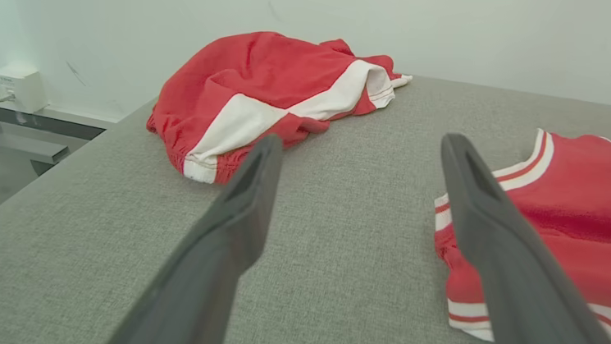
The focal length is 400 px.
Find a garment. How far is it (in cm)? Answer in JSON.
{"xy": [266, 83], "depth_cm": 38.5}
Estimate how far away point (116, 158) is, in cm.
33.3
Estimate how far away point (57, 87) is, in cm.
86.0
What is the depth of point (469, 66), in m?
0.674
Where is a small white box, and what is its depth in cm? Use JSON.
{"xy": [18, 80], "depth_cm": 82.2}
